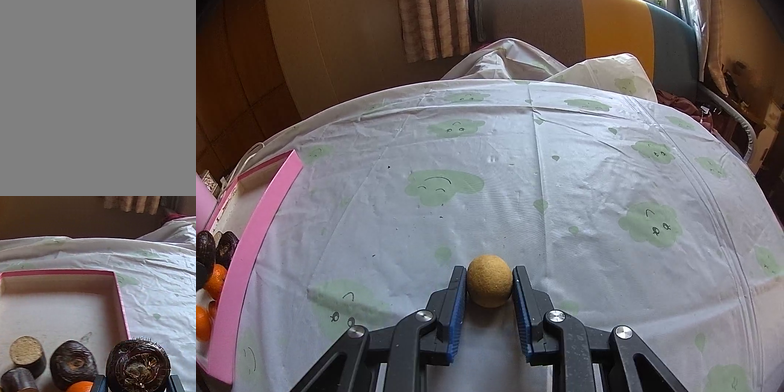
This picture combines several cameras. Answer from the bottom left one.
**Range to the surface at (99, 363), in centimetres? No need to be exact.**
I'd estimate 20 centimetres.

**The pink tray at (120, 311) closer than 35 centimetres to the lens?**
yep

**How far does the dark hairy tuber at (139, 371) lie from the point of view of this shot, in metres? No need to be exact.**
0.10 metres or so.

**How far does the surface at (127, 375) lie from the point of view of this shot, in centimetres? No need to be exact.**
The depth is 10 centimetres.

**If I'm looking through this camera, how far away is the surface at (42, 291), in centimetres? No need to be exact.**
Around 30 centimetres.

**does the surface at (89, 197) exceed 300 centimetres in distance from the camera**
nope

